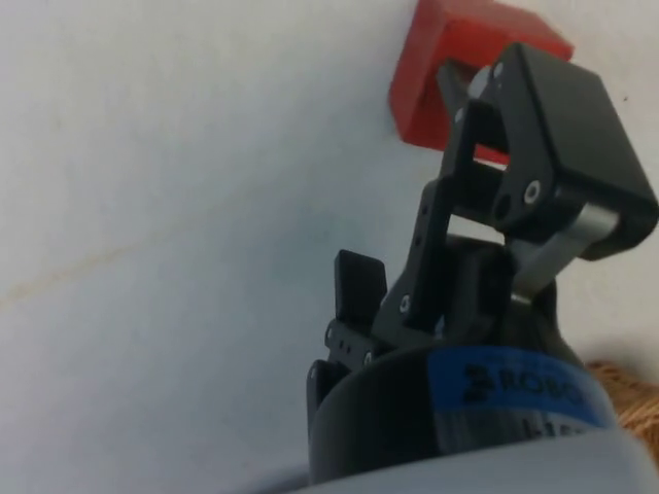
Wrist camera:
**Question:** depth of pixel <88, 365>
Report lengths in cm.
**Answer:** Looks like 36.7 centimeters.

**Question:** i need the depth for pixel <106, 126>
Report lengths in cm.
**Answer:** Somewhere near 28.4 centimeters.

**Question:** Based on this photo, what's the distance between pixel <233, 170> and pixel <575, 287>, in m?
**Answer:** Around 0.196 meters.

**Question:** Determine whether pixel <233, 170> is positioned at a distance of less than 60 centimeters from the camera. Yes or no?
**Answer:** Yes.

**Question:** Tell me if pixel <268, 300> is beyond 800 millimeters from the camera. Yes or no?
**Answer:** No.

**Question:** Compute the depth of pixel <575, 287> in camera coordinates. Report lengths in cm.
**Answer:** I'd estimate 34.7 centimeters.

